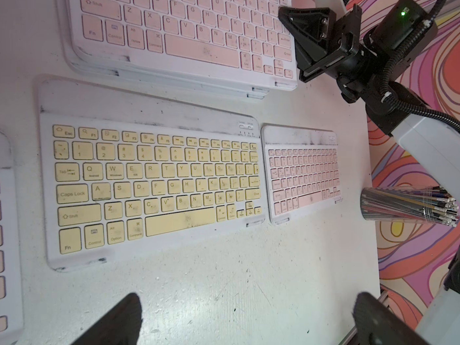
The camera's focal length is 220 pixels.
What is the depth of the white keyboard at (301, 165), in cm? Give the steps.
Actual size ≈ 15.1 cm
Opposite edges: (298, 128), (306, 214)
Size in pixels = √((306 - 298)² + (214 - 128)²) = 86 px
Distance = focal length · actual size / size in pixels = 220 · 15.1 / 86 = 38.6 cm
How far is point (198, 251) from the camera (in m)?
0.263
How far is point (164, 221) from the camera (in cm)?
23.4
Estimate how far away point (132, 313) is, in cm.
8.9
